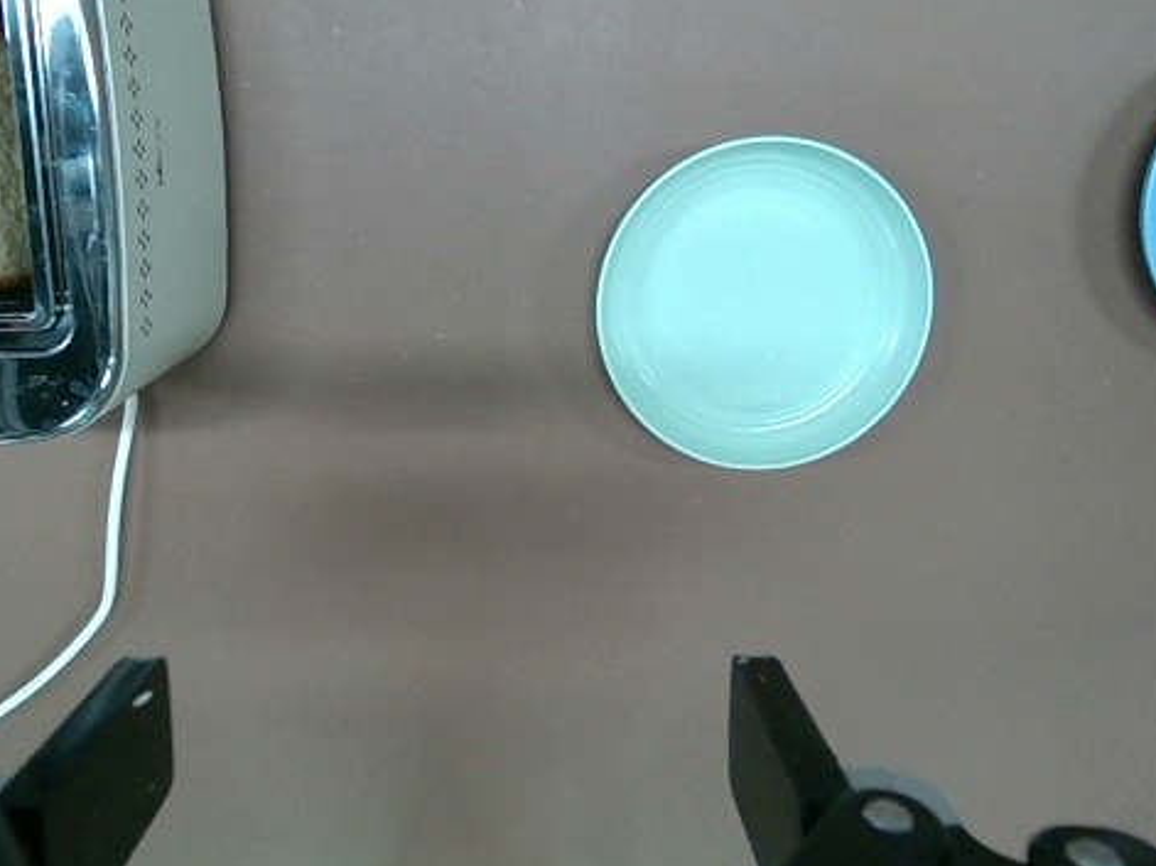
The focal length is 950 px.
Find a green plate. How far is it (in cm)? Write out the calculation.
Pixel: (764, 283)
Edges: (597, 302), (931, 302)
Size in pixels = 931 - 597 = 334 px
Actual size ≈ 19.8 cm
Distance = focal length × actual size / size in pixels = 950 × 19.8 / 334 = 56.3 cm
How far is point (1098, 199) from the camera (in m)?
0.568
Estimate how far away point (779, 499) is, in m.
0.600
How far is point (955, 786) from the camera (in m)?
0.636
